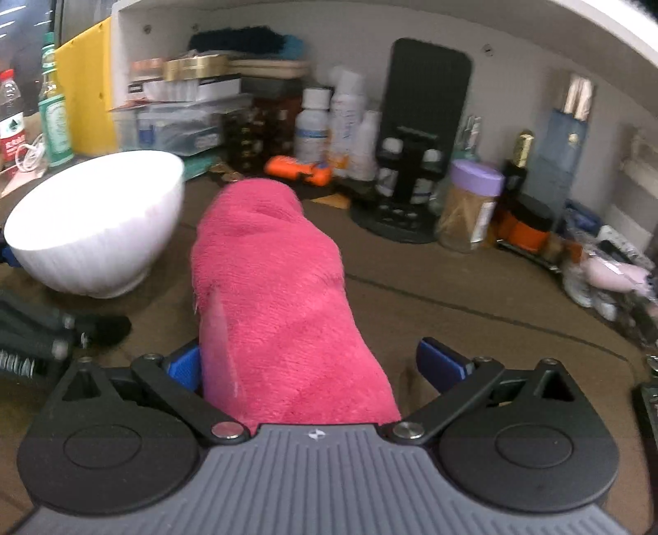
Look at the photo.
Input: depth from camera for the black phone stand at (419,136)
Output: Roughly 0.220 meters.
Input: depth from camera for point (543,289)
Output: Roughly 0.213 meters.
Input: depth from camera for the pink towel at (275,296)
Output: Roughly 0.108 meters.
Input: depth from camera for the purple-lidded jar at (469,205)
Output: Roughly 0.222 meters.
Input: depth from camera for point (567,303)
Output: Roughly 0.201 meters.
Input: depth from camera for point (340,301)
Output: Roughly 0.117 meters.
